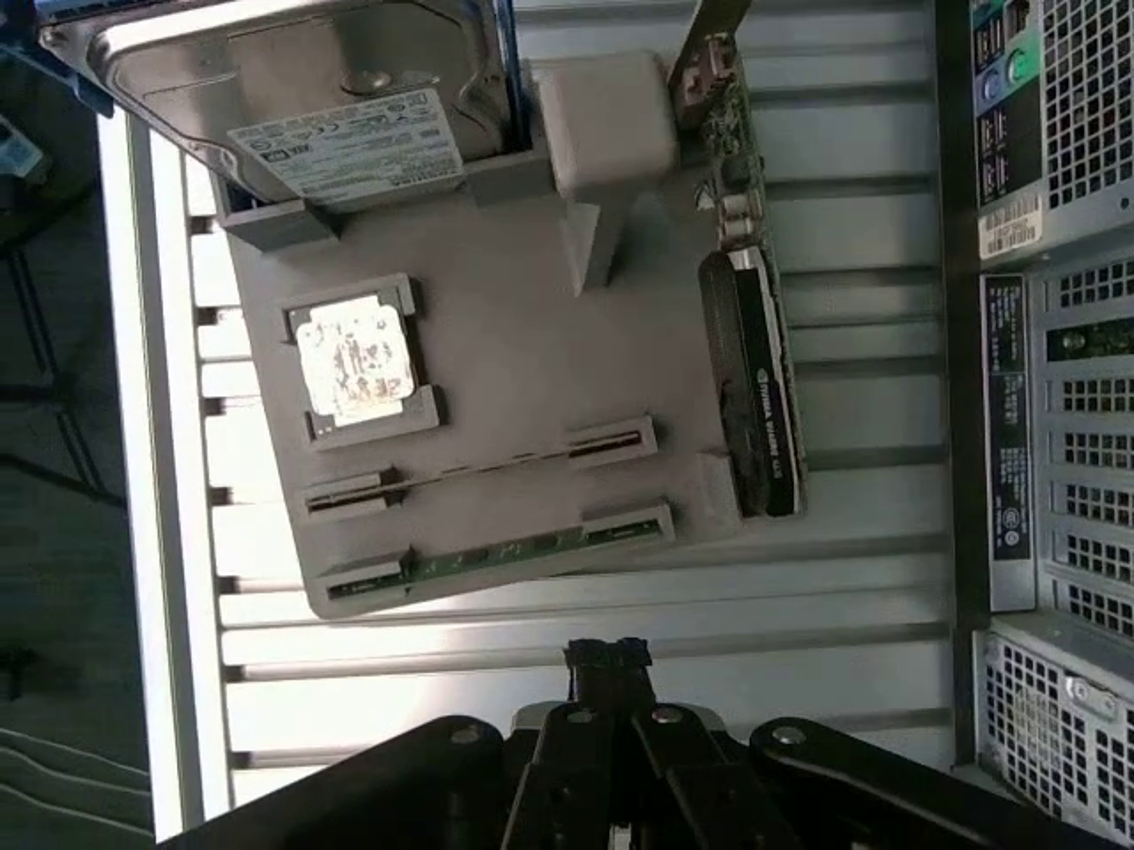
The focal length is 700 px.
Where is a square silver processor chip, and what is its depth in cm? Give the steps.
Pixel: (357, 363)
Edge pixels: (342, 301), (368, 420)
Span in pixels = sqrt((368 - 342)^2 + (420 - 301)^2) = 122 px
Physical span ≈ 5.0 cm
Depth = focal length * physical span / span in pixels = 700 * 5.0 / 122 = 28.7 cm
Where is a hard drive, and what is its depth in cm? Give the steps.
Pixel: (341, 105)
Edge pixels: (124, 105), (509, 105)
Span in pixels = 509 - 124 = 385 px
Physical span ≈ 11.0 cm
Depth = focal length * physical span / span in pixels = 700 * 11.0 / 385 = 20.0 cm
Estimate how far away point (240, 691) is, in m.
0.310
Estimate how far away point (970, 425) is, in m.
0.289
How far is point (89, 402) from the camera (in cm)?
110.3
